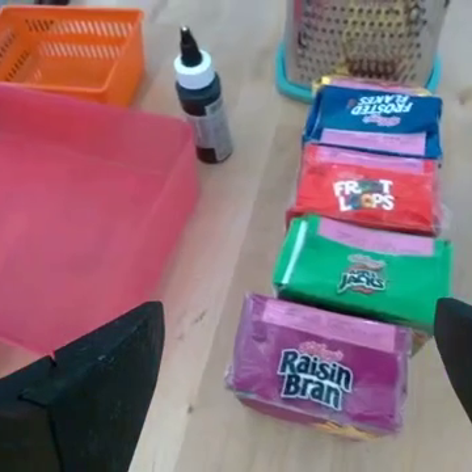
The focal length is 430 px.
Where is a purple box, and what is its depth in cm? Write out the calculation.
Location: (316, 373)
Opposite edges: (235, 350), (405, 388)
Apparent span = √((405 − 235)² + (388 − 350)²) = 174 px
Physical span ≈ 6.8 cm
Depth = focal length × physical span / apparent span = 430 × 6.8 / 174 = 16.8 cm
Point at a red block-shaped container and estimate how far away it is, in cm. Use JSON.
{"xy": [20, 189], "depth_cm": 37.7}
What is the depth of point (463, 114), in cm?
38.2
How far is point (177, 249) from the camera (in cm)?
33.7
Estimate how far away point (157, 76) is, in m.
0.44
